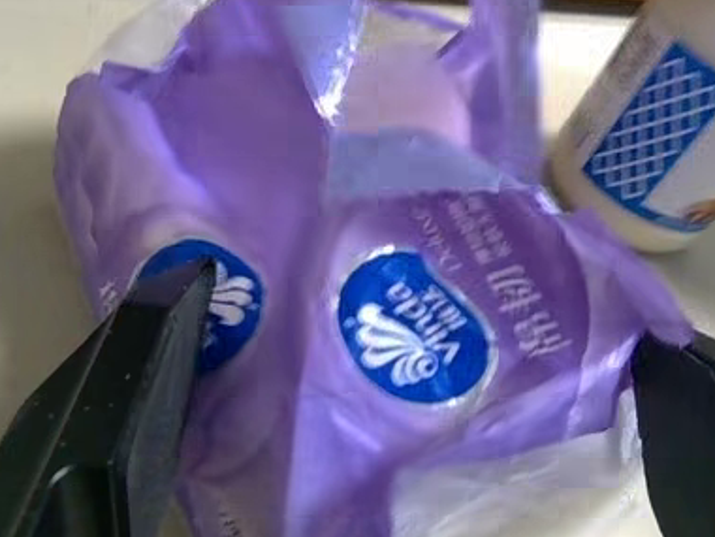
**Determine the 3D coordinates of the blue round logo in the camera frame, defined as x right, y down, z forward, and express them in m.**
(0.005, 0.012, 0.104)

